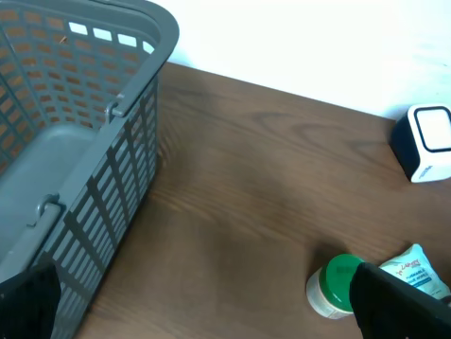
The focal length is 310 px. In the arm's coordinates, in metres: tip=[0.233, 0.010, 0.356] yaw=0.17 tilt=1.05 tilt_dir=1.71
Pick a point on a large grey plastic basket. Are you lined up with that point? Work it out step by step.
Large grey plastic basket: pixel (134, 28)
Spot straight below the gripper: below the picture
Offset right in the picture ≈ -0.073 m
Offset up in the picture ≈ 0.311 m
Picture right, in the arm's axes = (cos(yaw), sin(yaw)) = (cos(0.17), sin(0.17)) = (0.986, 0.169)
Picture up, in the arm's axes = (-sin(yaw), cos(yaw)) = (-0.169, 0.986)
Move = offset right × picture right + offset up × picture up = -0.073 × (0.986, 0.169) + 0.311 × (-0.169, 0.986) = (-0.125, 0.294) m
New position = tip + move = (0.233, 0.010) + (-0.125, 0.294) = (0.108, 0.304) m
Distance to move = √((-0.125)² + 0.294²) = 0.319 m
Lined up (within 0.02 m)? 0.319 ≥ 0.02, so no
